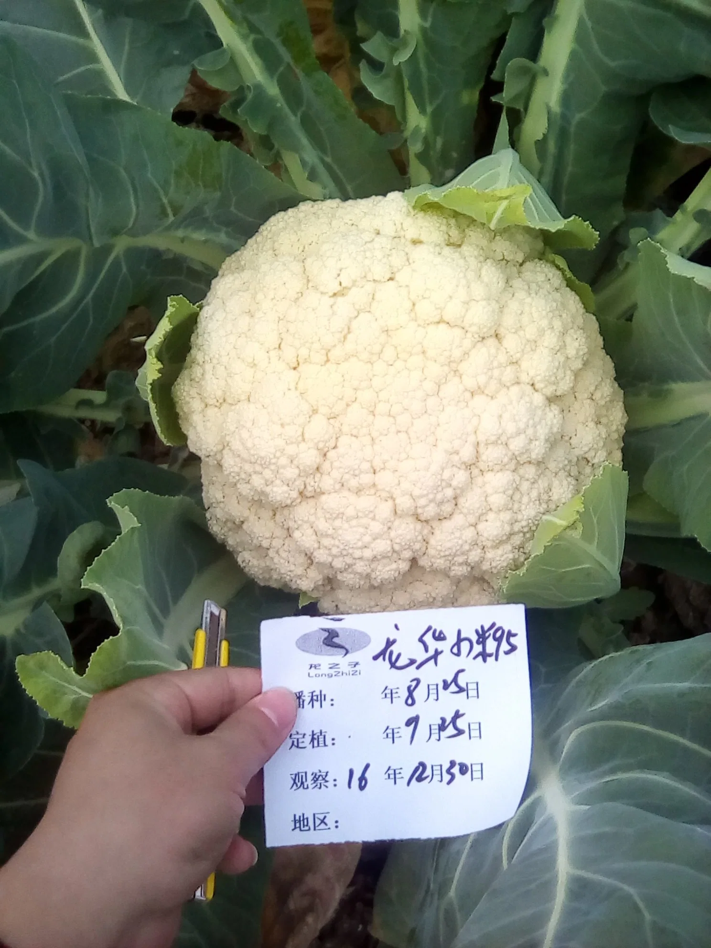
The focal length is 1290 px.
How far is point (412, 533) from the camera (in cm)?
61.0
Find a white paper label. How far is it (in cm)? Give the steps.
Position in the image: (398, 724)
Edges: (265, 773), (527, 677)
Size in the image = sqrt((527 - 265)**2 + (773 - 677)**2) = 279 px
Real size ~ 12.3 cm
Distance from the camera = focal length * real size / size in the image = 1290 * 12.3 / 279 = 56.9 cm
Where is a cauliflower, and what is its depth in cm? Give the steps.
Position in the image: (393, 401)
Edges: (181, 424), (613, 378)
Size in the image = sqrt((613 - 181)**2 + (424 - 378)**2) = 434 px
Real size ~ 20.6 cm
Distance from the camera = focal length * real size / size in the image = 1290 * 20.6 / 434 = 61.2 cm
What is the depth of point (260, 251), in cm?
64.1
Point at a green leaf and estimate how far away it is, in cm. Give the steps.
Position in the image: (156, 604)
Edges: (38, 703), (222, 547)
Size in the image = sqrt((222 - 38)**2 + (703 - 547)**2) = 241 px
Real size ~ 11.2 cm
Distance from the camera = focal length * real size / size in the image = 1290 * 11.2 / 241 = 60.0 cm
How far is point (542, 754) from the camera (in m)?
0.598
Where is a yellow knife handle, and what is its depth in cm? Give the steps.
Position in the image: (200, 662)
Edges: (204, 630), (206, 899)
Size in the image = sqrt((206 - 204)**2 + (899 - 630)**2) = 269 px
Real size ~ 11.6 cm
Distance from the camera = focal length * real size / size in the image = 1290 * 11.6 / 269 = 55.6 cm
